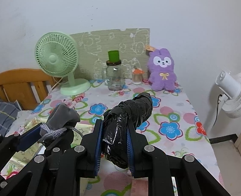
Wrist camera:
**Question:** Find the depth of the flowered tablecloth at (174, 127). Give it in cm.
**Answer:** 40 cm

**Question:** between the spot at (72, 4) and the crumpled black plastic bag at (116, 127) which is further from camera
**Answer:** The spot at (72, 4)

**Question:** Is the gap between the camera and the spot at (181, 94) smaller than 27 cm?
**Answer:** No

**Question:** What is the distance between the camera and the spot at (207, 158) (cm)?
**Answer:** 28 cm

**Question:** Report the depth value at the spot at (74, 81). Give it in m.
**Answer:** 0.67 m

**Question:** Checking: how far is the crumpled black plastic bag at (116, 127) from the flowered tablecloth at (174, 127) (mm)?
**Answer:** 348 mm

